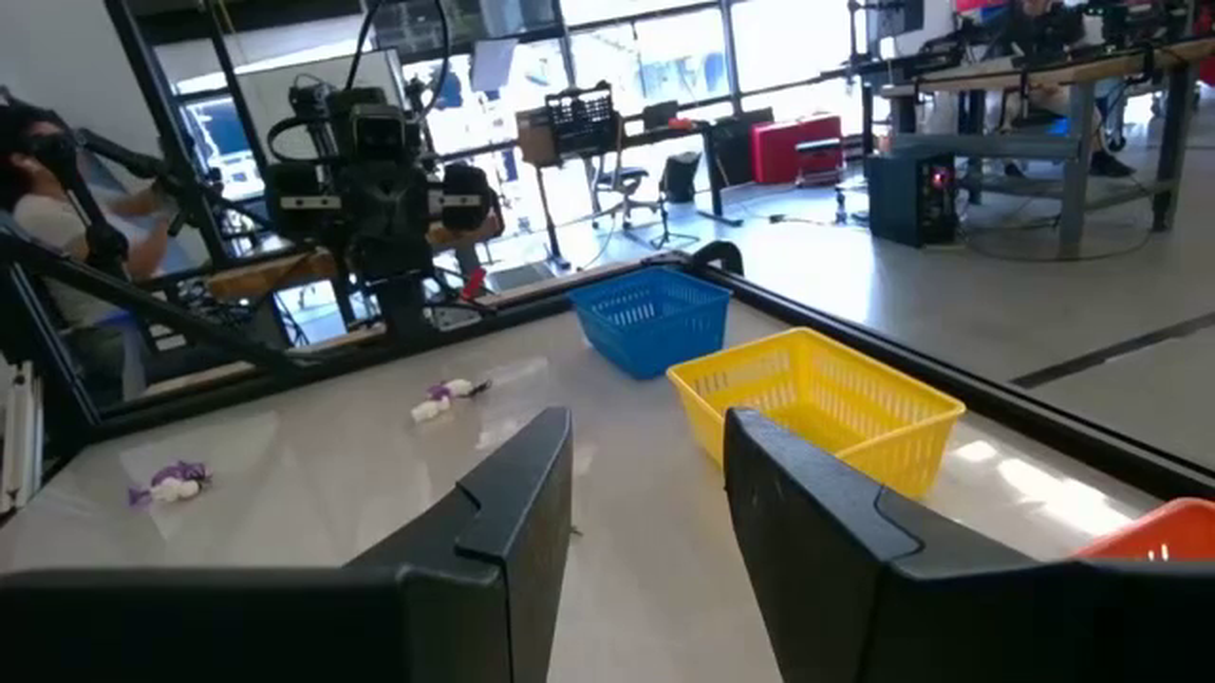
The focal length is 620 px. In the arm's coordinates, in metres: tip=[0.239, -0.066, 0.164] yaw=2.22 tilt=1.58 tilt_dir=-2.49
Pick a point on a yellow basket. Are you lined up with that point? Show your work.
Yellow basket: at (855, 406)
Going straight down, the gripper lands: below the picture
Gap right in the picture ≈ 0.127 m
Gap up in the picture ≈ 0.264 m
Picture right, in the arm's axes = (cos(yaw), sin(yaw)) = (cos(2.22), sin(2.22)) = (-0.605, 0.797)
Picture up, in the arm's axes = (-sin(yaw), cos(yaw)) = (-0.797, -0.605)
Move = gap right × picture right + gap up × picture up = 0.127 × (-0.605, 0.797) + 0.264 × (-0.797, -0.605) = (-0.287, -0.059) m
New position = tip + move = (0.239, -0.066) + (-0.287, -0.059) = (-0.048, -0.125) m
Length of the move = √((-0.287)² + (-0.059)²) = 0.293 m
Lined up (within 0.02 m)? 0.293 ≥ 0.02, so no
